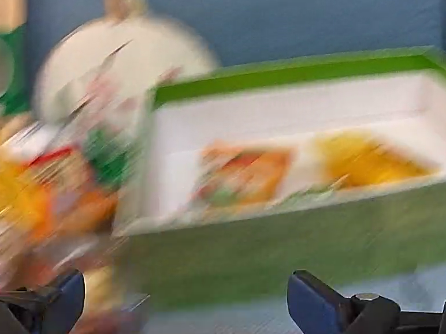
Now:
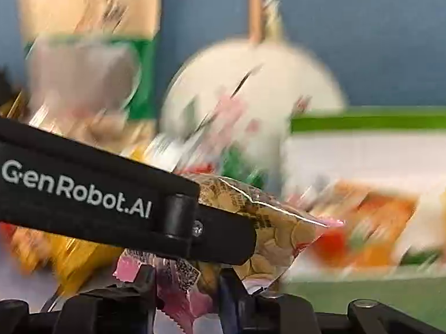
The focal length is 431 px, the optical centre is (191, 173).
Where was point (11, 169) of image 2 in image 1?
moved
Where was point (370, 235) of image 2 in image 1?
[238, 191]
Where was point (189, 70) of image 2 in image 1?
[54, 56]
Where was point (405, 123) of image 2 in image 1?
[278, 78]
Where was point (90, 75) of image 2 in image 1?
out of view
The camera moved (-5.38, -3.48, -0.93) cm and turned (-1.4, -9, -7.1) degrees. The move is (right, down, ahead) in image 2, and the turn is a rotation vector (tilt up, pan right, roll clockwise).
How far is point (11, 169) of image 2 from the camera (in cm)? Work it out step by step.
Match in image 1: it moved, so can't triangulate
Depth ≈ 7.1 cm
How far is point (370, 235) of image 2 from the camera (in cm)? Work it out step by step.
Match in image 1: (238, 191)
Lens distortion: too large to triangulate
Depth ≈ 29.7 cm
